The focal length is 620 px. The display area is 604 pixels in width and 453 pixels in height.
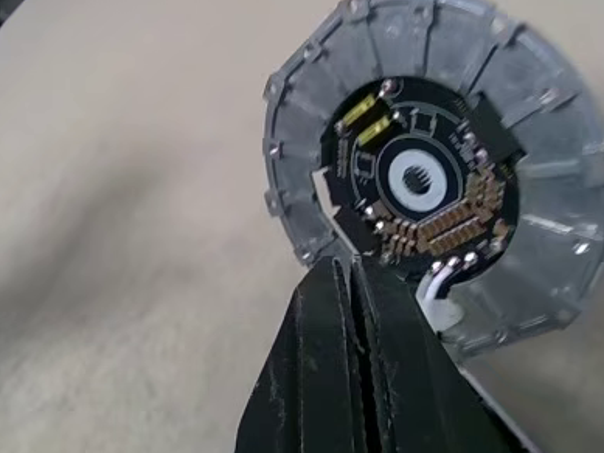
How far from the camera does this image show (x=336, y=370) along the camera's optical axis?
71 mm

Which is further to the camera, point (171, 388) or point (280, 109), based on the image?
point (171, 388)

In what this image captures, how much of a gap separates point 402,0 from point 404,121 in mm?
26

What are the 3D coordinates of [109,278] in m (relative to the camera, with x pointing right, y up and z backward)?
(-0.090, -0.024, -0.284)

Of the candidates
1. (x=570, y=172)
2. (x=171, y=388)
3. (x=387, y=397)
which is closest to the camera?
(x=387, y=397)

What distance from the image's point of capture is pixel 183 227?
0.274 meters

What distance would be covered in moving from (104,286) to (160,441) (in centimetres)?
9.0

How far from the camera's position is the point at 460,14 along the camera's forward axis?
11.8 cm

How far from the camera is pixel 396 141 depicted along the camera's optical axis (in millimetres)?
138

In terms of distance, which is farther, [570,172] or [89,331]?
[89,331]

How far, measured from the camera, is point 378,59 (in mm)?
132

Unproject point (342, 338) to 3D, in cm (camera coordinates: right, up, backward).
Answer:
(0.5, -1.3, -7.5)

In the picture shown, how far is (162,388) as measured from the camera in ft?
0.756

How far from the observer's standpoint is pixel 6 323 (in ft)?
1.014

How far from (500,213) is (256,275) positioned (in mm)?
124

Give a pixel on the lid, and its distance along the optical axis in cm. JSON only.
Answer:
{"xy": [440, 180], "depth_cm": 13.5}

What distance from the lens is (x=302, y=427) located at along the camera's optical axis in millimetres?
65
